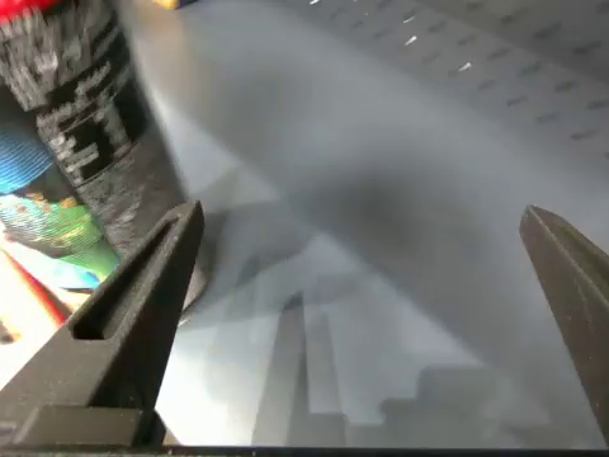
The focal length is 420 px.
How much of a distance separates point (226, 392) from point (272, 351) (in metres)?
0.03

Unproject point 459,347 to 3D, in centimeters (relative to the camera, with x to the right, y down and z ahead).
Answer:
(7.4, 5.7, 19.6)

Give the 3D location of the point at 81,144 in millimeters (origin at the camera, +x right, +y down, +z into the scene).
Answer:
(-60, -23, 117)

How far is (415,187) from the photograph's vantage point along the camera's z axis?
0.26 m

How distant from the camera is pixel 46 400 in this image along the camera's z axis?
0.230 feet

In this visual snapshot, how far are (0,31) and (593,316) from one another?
0.14 metres

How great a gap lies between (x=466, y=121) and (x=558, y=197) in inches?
3.11

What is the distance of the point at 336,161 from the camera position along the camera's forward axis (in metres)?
0.27

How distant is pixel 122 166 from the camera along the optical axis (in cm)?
13.2

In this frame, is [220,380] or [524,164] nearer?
[220,380]

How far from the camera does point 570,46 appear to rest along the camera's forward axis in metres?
0.21

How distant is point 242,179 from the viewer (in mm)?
266

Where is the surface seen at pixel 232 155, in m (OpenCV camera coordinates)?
(-0.047, -0.048, 0.279)

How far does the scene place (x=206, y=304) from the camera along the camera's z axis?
21.4cm

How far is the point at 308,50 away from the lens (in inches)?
14.00

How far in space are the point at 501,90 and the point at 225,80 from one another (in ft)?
0.66

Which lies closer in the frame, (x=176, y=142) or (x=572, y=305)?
(x=572, y=305)

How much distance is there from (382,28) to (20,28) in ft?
0.85

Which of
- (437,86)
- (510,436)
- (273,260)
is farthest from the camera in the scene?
(437,86)

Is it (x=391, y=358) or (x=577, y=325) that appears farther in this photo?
(x=391, y=358)

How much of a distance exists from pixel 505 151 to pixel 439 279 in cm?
11.1

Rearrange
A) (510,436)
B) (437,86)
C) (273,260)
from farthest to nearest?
(437,86) → (273,260) → (510,436)

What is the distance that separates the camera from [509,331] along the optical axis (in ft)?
0.66
